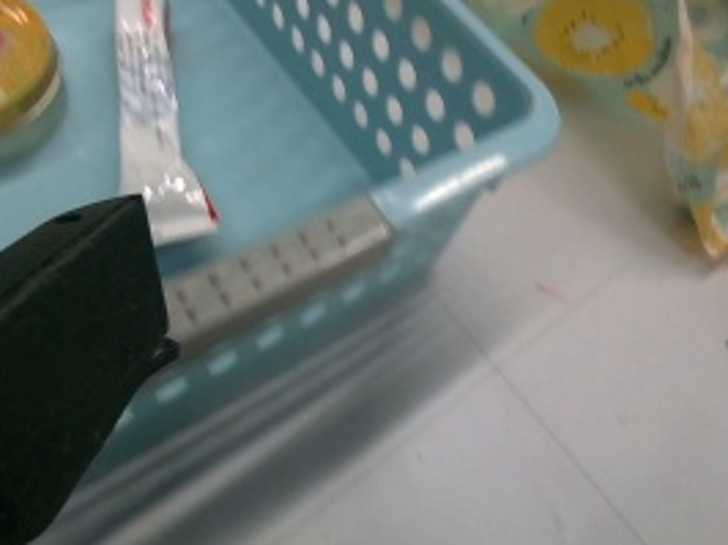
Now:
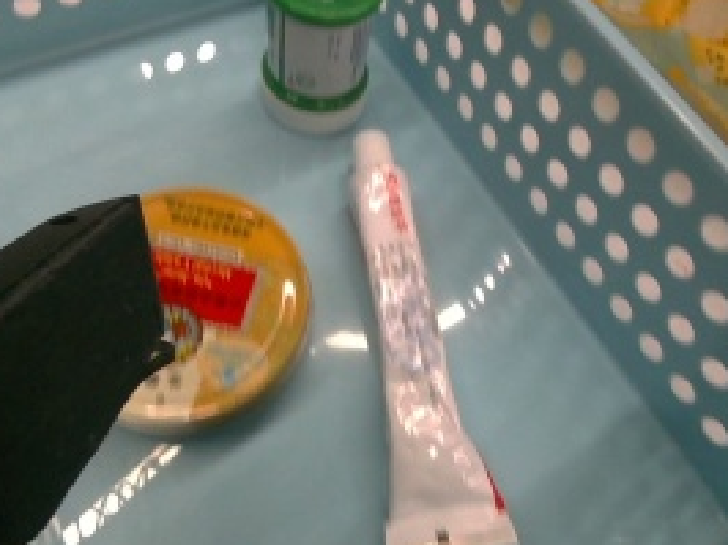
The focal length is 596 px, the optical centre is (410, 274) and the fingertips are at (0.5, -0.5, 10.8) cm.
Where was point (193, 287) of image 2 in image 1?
out of view
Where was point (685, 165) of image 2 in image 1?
out of view
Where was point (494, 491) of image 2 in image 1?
[208, 206]
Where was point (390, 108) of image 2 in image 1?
out of view
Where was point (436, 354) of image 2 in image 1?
[168, 109]
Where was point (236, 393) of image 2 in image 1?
out of view
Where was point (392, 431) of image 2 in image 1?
[122, 159]
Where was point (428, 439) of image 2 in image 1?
[152, 165]
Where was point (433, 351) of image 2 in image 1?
[165, 107]
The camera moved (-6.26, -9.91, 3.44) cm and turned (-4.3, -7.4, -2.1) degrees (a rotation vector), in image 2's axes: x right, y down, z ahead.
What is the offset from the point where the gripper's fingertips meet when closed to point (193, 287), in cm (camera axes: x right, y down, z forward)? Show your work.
Same point in image 1: out of view, so can't triangulate
Estimated depth ≈ 16.9 cm
Right of the camera = (x - centre x) * depth / focal length = (193 - 410) * 16.9 / 596 = -6.2 cm
Down from the camera = (y - centre y) * depth / focal length = (287 - 274) * 16.9 / 596 = 0.4 cm
Offset = (right, down, depth) - fingertips = (-6.2, 0.4, 16.9) - (0.5, -0.5, 10.8) = (-6.7, 0.9, 6.1) cm
Between the fingers? no
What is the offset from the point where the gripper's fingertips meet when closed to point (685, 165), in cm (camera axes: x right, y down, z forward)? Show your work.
Same point in image 1: out of view, so can't triangulate
Estimated depth ≈ 14.8 cm
Right of the camera = (x - centre x) * depth / focal length = (685 - 410) * 14.8 / 596 = 6.8 cm
Down from the camera = (y - centre y) * depth / focal length = (165 - 274) * 14.8 / 596 = -2.7 cm
Offset = (right, down, depth) - fingertips = (6.8, -2.7, 14.8) - (0.5, -0.5, 10.8) = (6.3, -2.2, 4.0) cm
Between the fingers? no
